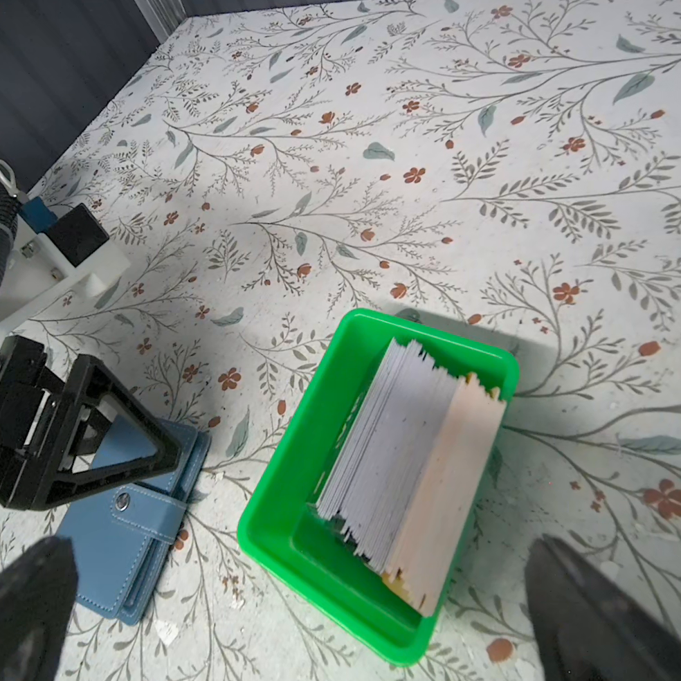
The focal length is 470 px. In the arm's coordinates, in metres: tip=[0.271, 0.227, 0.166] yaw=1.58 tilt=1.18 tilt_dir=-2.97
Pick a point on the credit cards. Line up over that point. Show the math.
Credit cards: at (409, 460)
Going straight down, the gripper lands at: (411, 628)
Error right in the image ≈ 0.012 m
Error up in the image ≈ 0.056 m
Image right, in the arm's axes = (cos(yaw), sin(yaw)) = (cos(1.58), sin(1.58)) = (-0.009, 1.000)
Image up, in the arm's axes = (-sin(yaw), cos(yaw)) = (-1.000, -0.009)
Move = error right × image right + error up × image up = 0.012 × (-0.009, 1.000) + 0.056 × (-1.000, -0.009) = (-0.056, 0.011) m
Goal = tip + move = (0.271, 0.227) + (-0.056, 0.011) = (0.215, 0.238) m
Distance to move = √((-0.056)² + 0.011²) = 0.057 m
Lined up already (within 0.02 m)? 0.057 ≥ 0.02, so no
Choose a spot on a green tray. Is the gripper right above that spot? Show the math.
Green tray: at (286, 524)
Going straight down, the gripper lands at: (411, 628)
Error right in the image ≈ -0.059 m
Error up in the image ≈ 0.046 m
Image right, in the arm's axes = (cos(yaw), sin(yaw)) = (cos(1.58), sin(1.58)) = (-0.009, 1.000)
Image up, in the arm's axes = (-sin(yaw), cos(yaw)) = (-1.000, -0.009)
Move = error right × image right + error up × image up = -0.059 × (-0.009, 1.000) + 0.046 × (-1.000, -0.009) = (-0.045, -0.059) m
Goal = tip + move = (0.271, 0.227) + (-0.045, -0.059) = (0.226, 0.168) m
Distance to move = √((-0.045)² + (-0.059)²) = 0.074 m
Lined up (within 0.02 m)? 0.074 ≥ 0.02, so no
